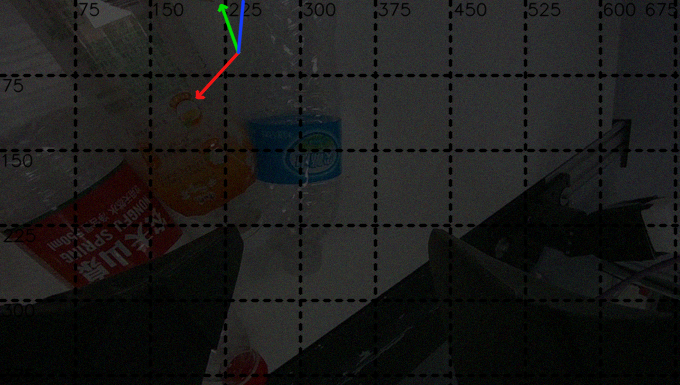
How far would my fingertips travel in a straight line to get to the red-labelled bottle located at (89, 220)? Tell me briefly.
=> 12.1 centimetres.
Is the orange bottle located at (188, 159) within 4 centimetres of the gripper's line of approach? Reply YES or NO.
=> NO
